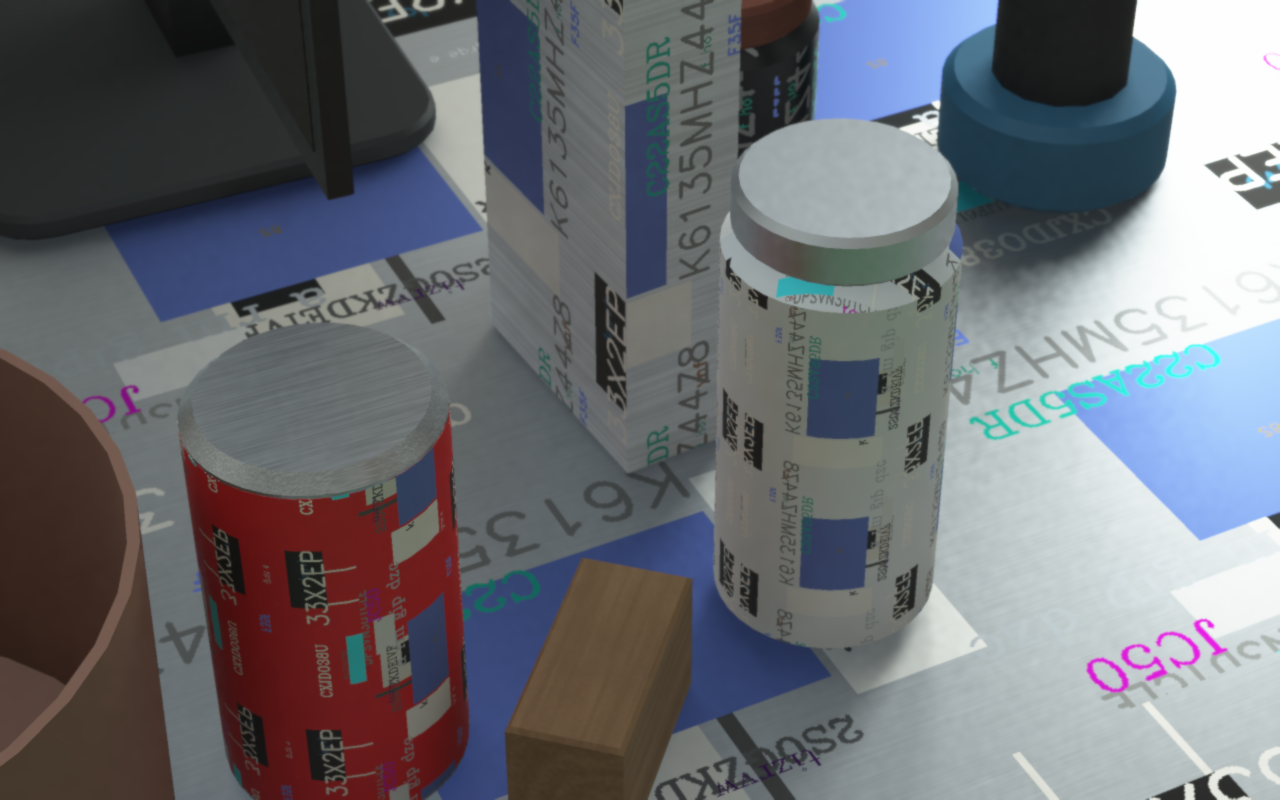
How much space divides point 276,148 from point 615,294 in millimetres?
208

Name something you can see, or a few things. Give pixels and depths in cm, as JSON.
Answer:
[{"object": "can", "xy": [329, 563], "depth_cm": 63.3}, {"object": "block", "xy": [603, 688], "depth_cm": 67.7}]

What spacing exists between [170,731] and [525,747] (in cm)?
11.4

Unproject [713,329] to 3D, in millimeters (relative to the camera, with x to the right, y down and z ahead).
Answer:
(22, -21, 790)

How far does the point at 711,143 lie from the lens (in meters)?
0.75

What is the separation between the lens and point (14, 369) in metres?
0.66

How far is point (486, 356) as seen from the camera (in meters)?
0.85

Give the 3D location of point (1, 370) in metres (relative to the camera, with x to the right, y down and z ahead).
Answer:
(-0.161, -0.007, 0.668)

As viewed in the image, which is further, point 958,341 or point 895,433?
point 958,341

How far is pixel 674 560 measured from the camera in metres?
0.78

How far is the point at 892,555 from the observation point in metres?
0.72

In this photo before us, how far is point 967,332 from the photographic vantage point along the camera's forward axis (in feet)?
2.83

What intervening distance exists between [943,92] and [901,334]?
0.27 meters

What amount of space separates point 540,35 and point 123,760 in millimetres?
255

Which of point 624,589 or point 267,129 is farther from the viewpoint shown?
point 267,129

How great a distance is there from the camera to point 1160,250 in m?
0.90

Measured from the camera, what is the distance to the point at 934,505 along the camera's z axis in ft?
2.39
